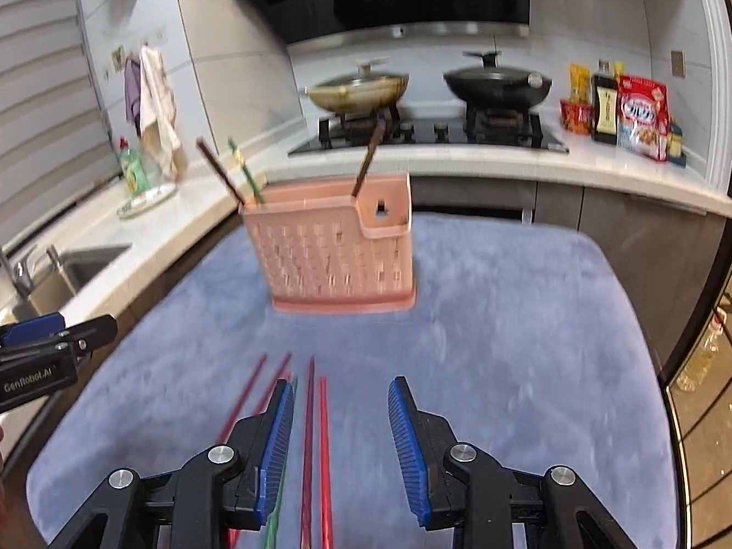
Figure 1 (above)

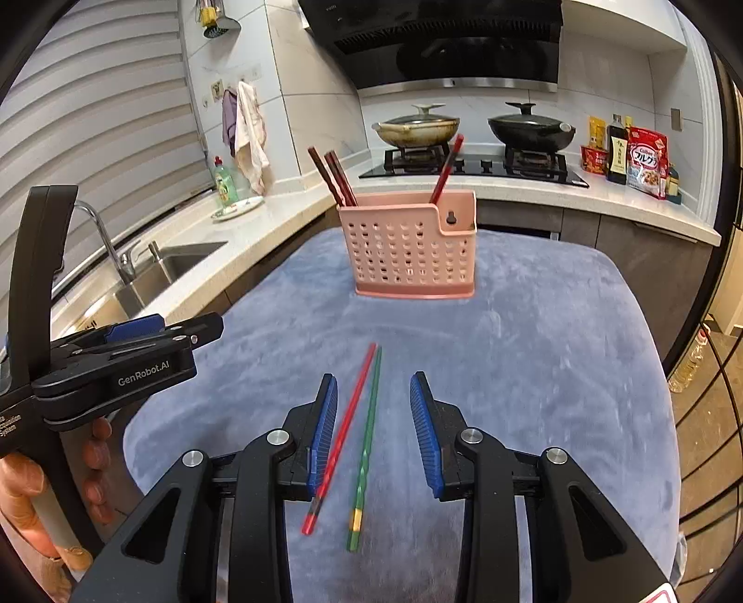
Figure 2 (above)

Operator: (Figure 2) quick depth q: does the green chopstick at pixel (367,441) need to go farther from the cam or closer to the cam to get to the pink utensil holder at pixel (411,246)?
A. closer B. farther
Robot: B
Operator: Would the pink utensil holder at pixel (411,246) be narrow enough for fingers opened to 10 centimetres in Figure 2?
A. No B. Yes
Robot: A
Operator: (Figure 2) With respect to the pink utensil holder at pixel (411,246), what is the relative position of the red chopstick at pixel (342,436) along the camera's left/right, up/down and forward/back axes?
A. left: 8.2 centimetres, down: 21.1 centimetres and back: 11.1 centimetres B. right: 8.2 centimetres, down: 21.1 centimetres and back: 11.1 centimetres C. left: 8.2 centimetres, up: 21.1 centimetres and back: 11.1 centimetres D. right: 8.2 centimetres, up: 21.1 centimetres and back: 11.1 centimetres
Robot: A
